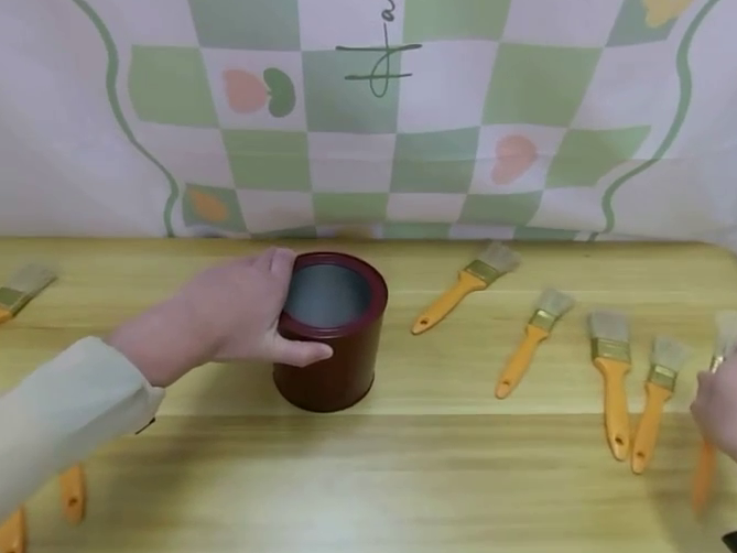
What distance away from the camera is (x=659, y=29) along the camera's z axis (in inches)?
17.67

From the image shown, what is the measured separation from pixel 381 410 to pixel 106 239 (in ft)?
1.39

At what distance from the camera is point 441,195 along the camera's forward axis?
63.0 centimetres

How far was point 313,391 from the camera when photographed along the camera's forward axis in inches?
19.25

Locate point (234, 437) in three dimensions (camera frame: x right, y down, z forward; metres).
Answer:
(-0.121, 0.162, 0.466)

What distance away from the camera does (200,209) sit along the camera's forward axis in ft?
2.06

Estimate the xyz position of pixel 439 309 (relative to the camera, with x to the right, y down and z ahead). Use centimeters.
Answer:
(7.9, 4.1, 59.2)

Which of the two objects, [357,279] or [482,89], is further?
[482,89]

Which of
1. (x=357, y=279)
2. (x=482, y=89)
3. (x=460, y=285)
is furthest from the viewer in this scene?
(x=460, y=285)

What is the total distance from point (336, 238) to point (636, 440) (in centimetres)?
41.4

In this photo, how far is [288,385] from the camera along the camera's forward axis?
496mm

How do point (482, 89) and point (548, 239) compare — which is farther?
point (548, 239)

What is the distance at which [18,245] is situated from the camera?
0.62 m

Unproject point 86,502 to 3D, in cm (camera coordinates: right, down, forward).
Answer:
(-23.1, 20.6, 41.5)

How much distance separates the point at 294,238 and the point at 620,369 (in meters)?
0.41

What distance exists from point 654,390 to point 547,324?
0.12 m

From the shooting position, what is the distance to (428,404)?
19.92 inches

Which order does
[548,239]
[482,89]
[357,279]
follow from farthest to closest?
1. [548,239]
2. [482,89]
3. [357,279]

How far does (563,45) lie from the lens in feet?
1.48

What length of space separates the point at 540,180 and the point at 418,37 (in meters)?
0.22

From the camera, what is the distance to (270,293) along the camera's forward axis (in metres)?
0.39

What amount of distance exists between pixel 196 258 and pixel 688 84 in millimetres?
543
